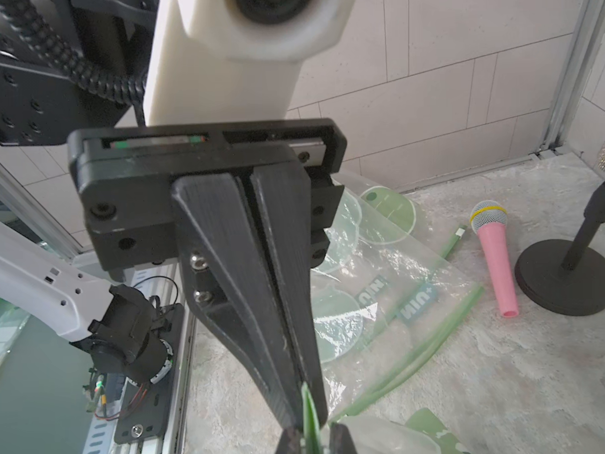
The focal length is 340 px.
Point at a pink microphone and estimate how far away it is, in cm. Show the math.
Pixel: (493, 252)
Endpoints: (485, 200), (500, 314)
Size in pixels = √((500 − 485)² + (314 − 200)²) = 115 px
True size ≈ 16.6 cm
Distance = focal length × true size ÷ size in pixels = 340 × 16.6 ÷ 115 = 49.1 cm
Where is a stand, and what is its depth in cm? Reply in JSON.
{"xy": [567, 278], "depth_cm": 45.8}
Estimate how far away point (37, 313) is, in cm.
36.9
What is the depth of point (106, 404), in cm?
49.2
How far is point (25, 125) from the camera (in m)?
0.185
